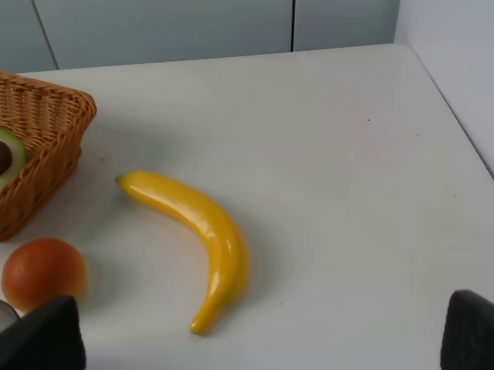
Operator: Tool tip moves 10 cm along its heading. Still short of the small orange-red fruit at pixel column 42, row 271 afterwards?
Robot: Yes.
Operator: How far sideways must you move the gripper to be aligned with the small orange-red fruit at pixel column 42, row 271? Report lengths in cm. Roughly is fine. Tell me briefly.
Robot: It comes to 17 cm to the left.
